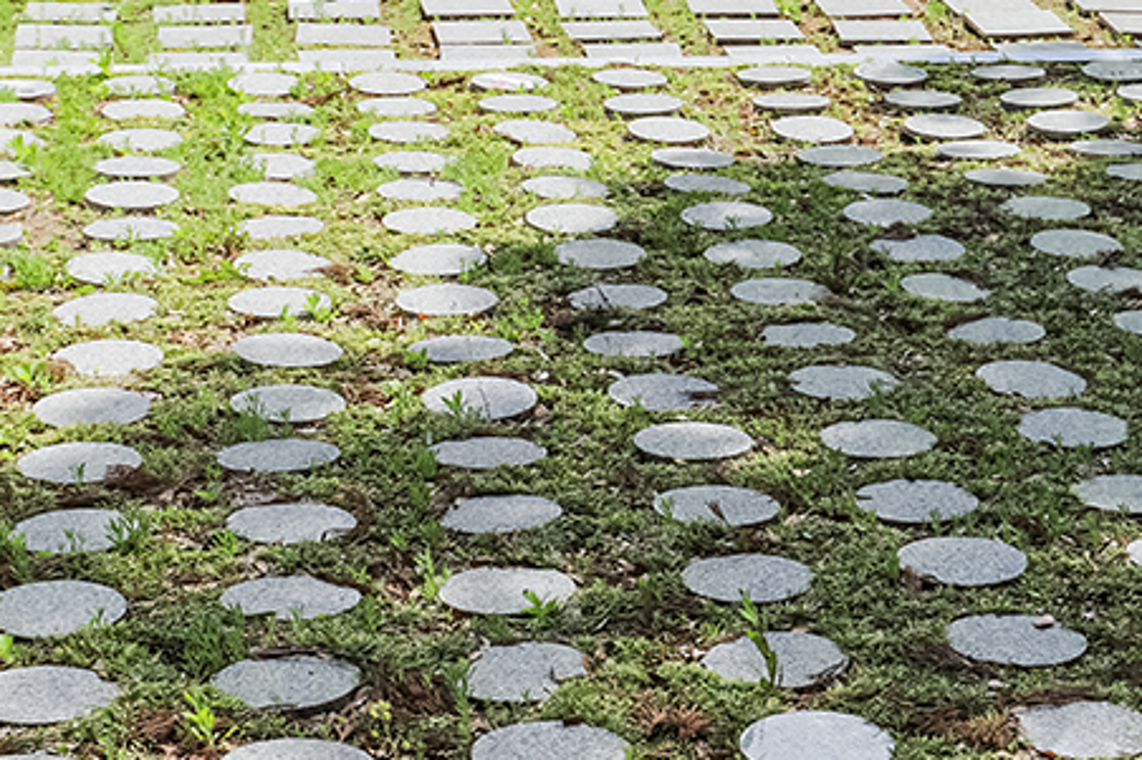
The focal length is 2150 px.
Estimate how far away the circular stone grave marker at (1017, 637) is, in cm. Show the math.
Edges: (947, 639), (1086, 642)
Real span across the view ≈ 25.4 cm
Span in the image = √((1086 − 947)² + (642 − 639)²) = 139 px
Distance = focal length × real span / span in the image = 2150 × 25.4 / 139 = 392.9 cm
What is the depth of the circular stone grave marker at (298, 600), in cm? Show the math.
Edges: (219, 600), (360, 595)
Real span across the view ≈ 26.8 cm
Span in the image = √((360 − 219)² + (600 − 595)²) = 141 px
Distance = focal length × real span / span in the image = 2150 × 26.8 / 141 = 408.7 cm
